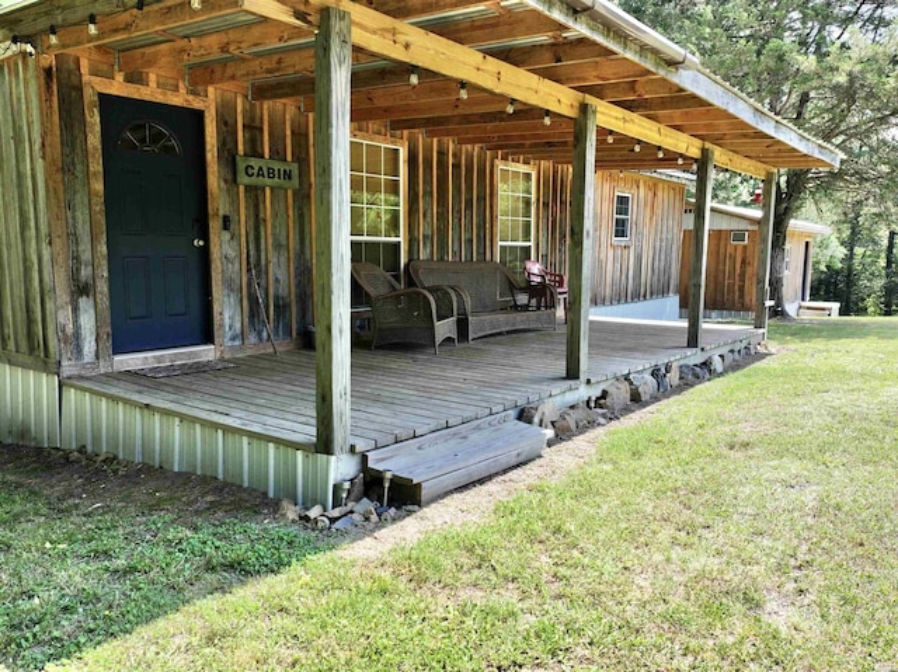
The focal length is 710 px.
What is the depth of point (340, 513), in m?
3.32
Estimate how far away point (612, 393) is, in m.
5.64
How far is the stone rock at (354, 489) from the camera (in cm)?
347.1
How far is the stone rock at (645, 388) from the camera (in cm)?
599.2
